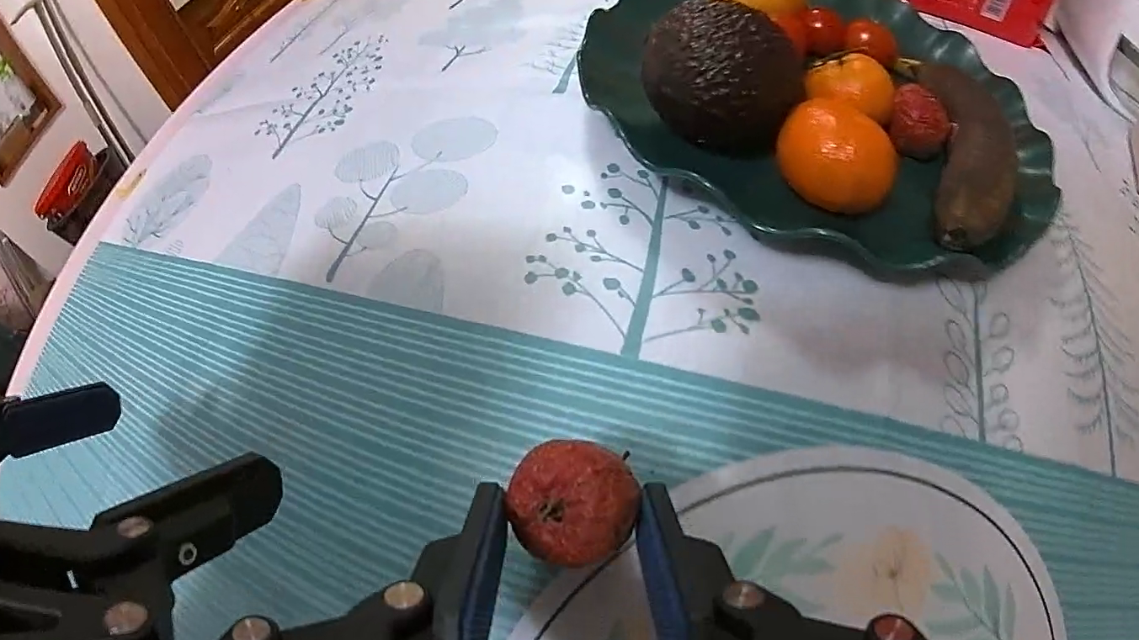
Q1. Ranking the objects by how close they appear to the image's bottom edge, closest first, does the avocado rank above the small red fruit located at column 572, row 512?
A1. no

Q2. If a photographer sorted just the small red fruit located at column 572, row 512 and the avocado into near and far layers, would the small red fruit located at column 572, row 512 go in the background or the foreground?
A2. the foreground

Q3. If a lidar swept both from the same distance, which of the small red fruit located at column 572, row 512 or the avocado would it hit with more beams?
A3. the avocado

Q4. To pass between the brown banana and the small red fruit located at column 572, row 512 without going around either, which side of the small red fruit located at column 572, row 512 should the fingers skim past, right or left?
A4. right

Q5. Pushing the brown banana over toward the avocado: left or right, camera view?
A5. left

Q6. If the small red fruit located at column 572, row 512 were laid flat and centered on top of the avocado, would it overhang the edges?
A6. no

